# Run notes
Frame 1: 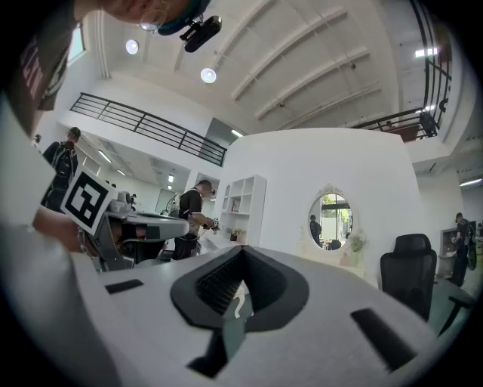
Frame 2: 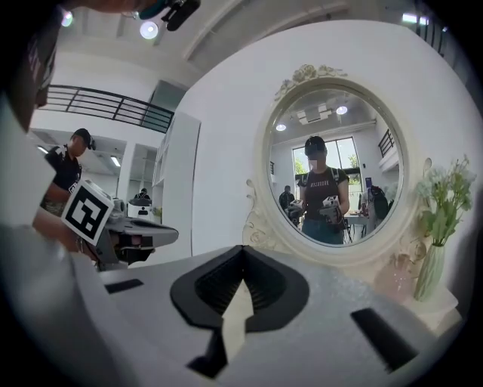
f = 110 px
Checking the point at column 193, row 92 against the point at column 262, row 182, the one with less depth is the point at column 262, row 182.
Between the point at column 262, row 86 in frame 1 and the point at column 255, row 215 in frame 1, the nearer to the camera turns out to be the point at column 255, row 215 in frame 1.
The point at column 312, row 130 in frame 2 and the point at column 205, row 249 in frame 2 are 0.95 meters apart.
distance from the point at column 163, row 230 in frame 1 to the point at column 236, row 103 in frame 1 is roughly 6.34 meters
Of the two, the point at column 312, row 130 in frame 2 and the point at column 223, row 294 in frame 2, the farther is the point at column 312, row 130 in frame 2.
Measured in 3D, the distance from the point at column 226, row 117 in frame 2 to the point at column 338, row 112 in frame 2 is 0.67 meters.
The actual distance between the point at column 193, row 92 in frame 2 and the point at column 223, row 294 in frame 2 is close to 2.80 meters.
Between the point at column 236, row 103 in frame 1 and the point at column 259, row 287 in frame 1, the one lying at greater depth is the point at column 236, row 103 in frame 1.
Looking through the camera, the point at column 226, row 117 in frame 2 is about 0.73 meters away.
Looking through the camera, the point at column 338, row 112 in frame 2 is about 0.30 meters away.
